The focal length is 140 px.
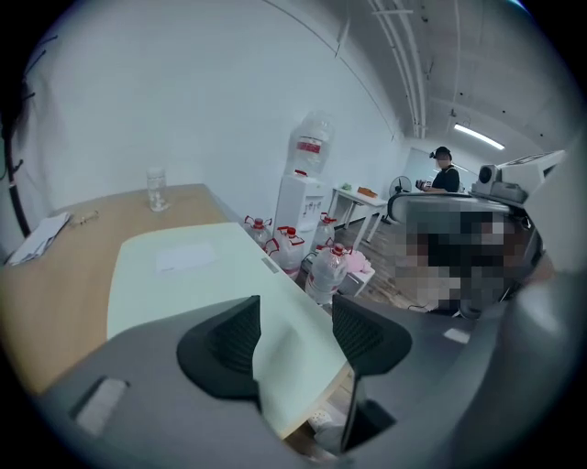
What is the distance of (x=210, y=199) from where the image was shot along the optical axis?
0.535m

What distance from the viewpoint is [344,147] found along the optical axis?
4.600 ft

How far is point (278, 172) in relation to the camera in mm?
1038

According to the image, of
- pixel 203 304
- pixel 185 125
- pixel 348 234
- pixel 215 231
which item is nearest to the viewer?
pixel 203 304

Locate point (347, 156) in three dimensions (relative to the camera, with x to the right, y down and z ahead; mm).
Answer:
(631, -935, 1520)

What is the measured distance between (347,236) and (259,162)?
183.4cm

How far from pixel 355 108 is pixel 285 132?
1056 mm

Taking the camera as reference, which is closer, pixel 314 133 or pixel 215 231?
pixel 215 231

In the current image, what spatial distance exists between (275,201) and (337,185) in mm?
949

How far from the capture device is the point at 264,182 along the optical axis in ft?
3.284

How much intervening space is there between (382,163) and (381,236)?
4.982 feet

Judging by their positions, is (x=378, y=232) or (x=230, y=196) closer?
(x=230, y=196)

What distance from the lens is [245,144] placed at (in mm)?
765

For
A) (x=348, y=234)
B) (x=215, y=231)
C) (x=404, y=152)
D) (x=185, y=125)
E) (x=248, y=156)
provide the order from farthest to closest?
(x=404, y=152), (x=348, y=234), (x=248, y=156), (x=185, y=125), (x=215, y=231)

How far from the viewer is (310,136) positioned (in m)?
0.852

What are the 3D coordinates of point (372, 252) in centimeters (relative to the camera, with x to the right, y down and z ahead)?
(119.8, 31.5, 198.2)

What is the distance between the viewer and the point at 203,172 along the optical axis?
683mm

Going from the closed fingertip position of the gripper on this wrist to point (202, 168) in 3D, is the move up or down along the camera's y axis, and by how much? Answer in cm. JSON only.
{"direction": "up", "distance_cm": 42.3}

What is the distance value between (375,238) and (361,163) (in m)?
1.411

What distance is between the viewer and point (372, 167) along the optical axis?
216.2 centimetres

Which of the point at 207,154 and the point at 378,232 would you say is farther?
the point at 378,232

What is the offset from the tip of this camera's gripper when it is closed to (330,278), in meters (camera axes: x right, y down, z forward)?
(0.230, 0.261, 0.795)

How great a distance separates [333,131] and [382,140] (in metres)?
1.919

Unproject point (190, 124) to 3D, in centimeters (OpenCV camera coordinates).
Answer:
(-54.5, -56.1, 50.3)

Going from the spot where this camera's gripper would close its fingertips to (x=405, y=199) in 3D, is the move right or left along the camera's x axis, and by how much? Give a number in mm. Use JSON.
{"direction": "right", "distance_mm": 90}

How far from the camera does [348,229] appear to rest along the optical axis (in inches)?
98.66

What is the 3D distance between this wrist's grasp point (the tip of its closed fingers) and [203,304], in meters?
0.121
